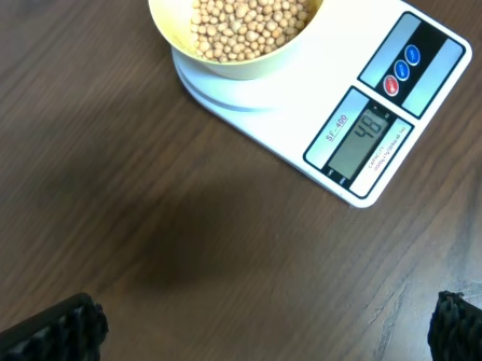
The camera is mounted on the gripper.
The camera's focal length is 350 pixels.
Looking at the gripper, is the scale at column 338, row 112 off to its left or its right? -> right
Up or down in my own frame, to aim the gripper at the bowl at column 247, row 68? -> up
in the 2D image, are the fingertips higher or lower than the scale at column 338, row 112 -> lower
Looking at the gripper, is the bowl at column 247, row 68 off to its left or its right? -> left
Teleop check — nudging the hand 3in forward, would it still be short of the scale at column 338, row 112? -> yes
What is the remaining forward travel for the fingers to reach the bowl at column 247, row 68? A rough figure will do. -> 0.16m
